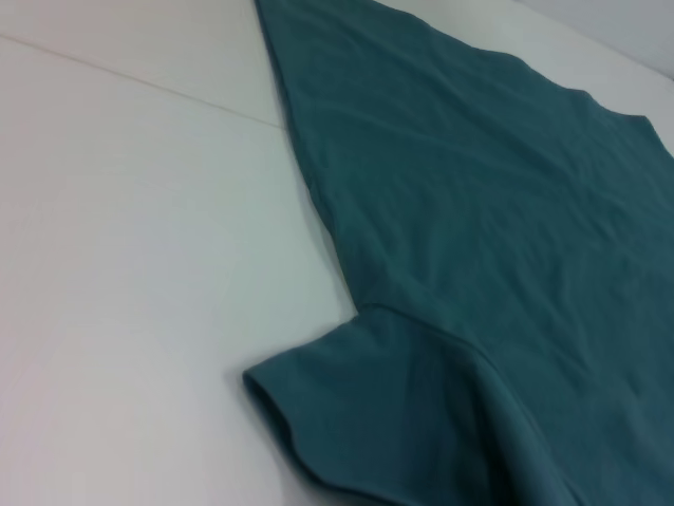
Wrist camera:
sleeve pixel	column 400, row 423
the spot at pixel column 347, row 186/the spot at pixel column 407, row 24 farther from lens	spot at pixel column 407, row 24
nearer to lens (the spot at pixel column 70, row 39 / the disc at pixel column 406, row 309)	not in frame
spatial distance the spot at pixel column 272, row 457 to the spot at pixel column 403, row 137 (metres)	0.283
